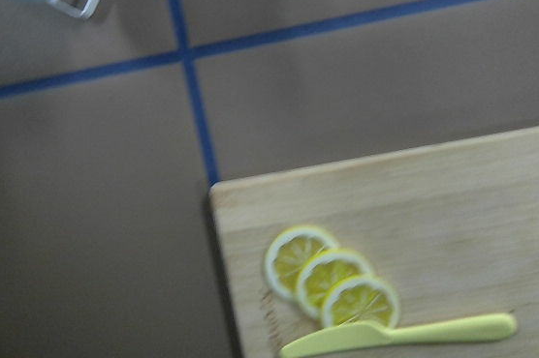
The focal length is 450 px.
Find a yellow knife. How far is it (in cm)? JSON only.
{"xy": [486, 328], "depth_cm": 34.4}
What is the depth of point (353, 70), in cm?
35.5
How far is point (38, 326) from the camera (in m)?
0.377
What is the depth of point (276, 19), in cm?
35.6
